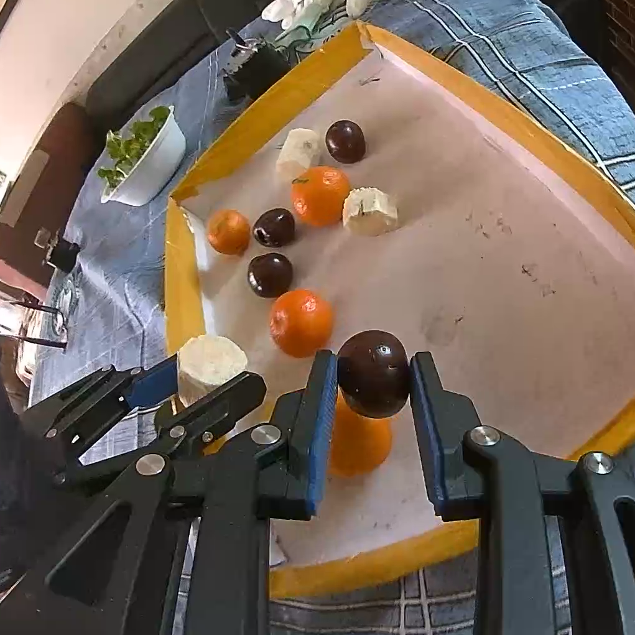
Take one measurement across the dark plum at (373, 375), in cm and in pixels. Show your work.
True span ≈ 2.9 cm
Edges: (372, 330), (375, 418)
Apparent span = √((375 − 372)² + (418 − 330)²) = 88 px
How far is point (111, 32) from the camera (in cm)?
126.8
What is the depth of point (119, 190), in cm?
37.3
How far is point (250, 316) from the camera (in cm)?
24.6
